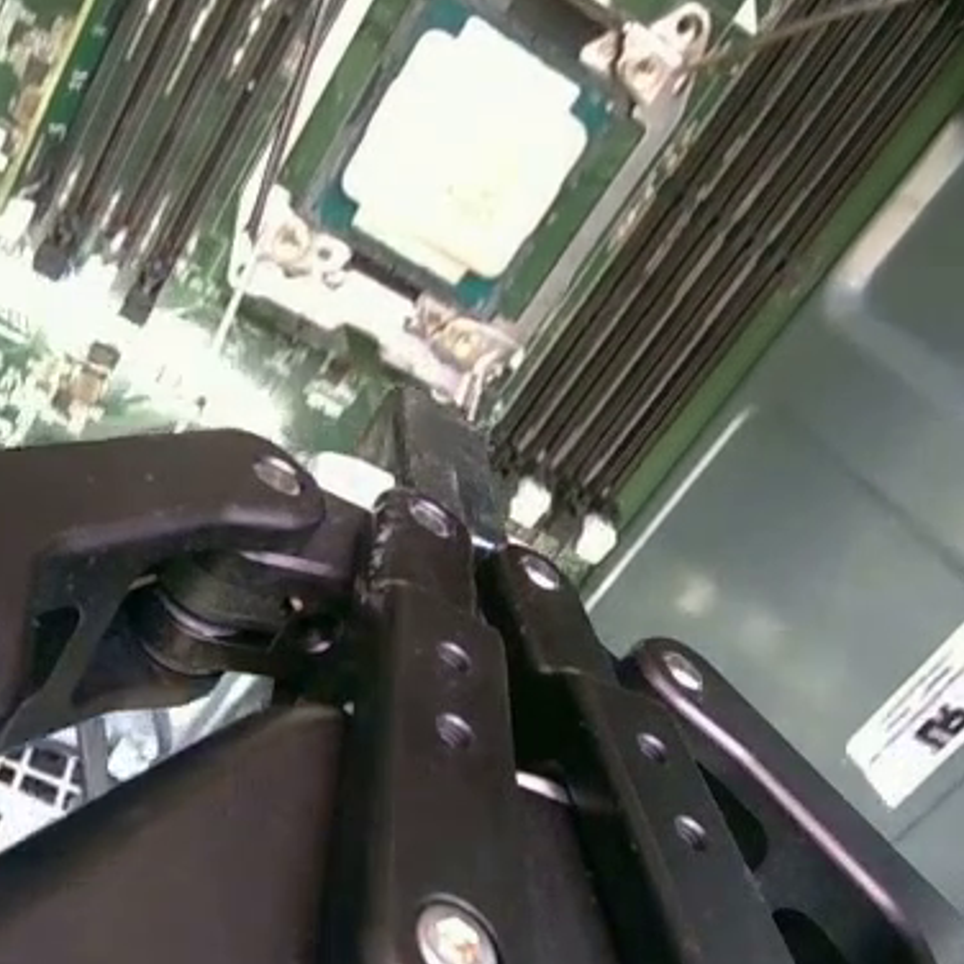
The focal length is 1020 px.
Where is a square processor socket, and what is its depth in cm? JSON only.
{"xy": [460, 167], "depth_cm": 22.3}
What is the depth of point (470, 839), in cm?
7.2
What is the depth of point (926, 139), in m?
0.231
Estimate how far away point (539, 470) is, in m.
0.256
